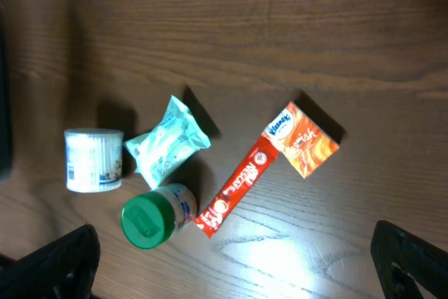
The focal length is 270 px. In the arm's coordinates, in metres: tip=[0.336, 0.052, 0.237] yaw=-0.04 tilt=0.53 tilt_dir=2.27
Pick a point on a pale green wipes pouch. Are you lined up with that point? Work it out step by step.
Pale green wipes pouch: pixel (162, 149)
Spot straight below the gripper: (303, 172)
Offset right in the picture ≈ -0.187 m
Offset up in the picture ≈ 0.021 m
Picture right, in the arm's axes = (cos(yaw), sin(yaw)) = (cos(-0.04), sin(-0.04)) = (0.999, -0.040)
Picture up, in the arm's axes = (-sin(yaw), cos(yaw)) = (0.040, 0.999)
Move = offset right × picture right + offset up × picture up = -0.187 × (0.999, -0.040) + 0.021 × (0.040, 0.999) = (-0.186, 0.028) m
New position = tip + move = (0.336, 0.052) + (-0.186, 0.028) = (0.150, 0.080) m
Distance to move = √((-0.186)² + 0.028²) = 0.188 m
Lined up (within 0.02 m)? 0.188 ≥ 0.02, so no
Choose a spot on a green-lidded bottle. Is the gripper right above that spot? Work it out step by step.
Green-lidded bottle: pixel (160, 210)
Spot straight below the gripper: (303, 172)
Offset right in the picture ≈ -0.155 m
Offset up in the picture ≈ -0.047 m
Picture right, in the arm's axes = (cos(yaw), sin(yaw)) = (cos(-0.04), sin(-0.04)) = (0.999, -0.040)
Picture up, in the arm's axes = (-sin(yaw), cos(yaw)) = (0.040, 0.999)
Move = offset right × picture right + offset up × picture up = -0.155 × (0.999, -0.040) + (-0.047) × (0.040, 0.999) = (-0.157, -0.041) m
New position = tip + move = (0.336, 0.052) + (-0.157, -0.041) = (0.179, 0.011) m
Distance to move = √((-0.157)² + (-0.041)²) = 0.162 m
Lined up (within 0.02 m)? 0.162 ≥ 0.02, so no
